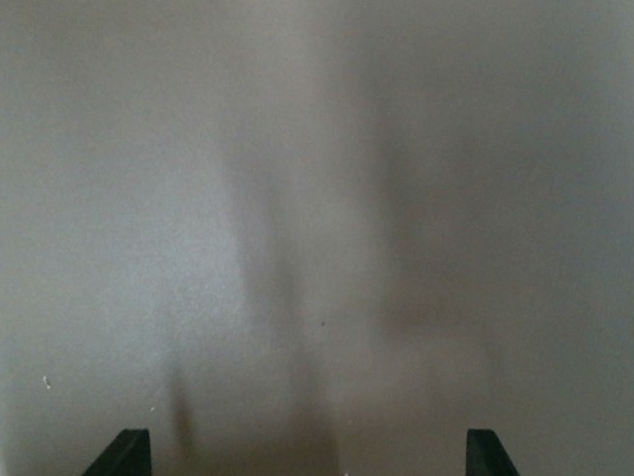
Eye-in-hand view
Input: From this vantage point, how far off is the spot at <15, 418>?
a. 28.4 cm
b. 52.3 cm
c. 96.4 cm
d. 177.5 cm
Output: a
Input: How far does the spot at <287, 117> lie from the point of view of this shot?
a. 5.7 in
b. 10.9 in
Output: b
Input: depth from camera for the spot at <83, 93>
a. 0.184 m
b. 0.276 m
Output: b
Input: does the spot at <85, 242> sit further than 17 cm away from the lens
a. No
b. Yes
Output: b
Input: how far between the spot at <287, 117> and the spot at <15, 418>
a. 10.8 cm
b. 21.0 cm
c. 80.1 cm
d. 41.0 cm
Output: b
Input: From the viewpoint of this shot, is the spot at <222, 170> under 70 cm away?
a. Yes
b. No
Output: a
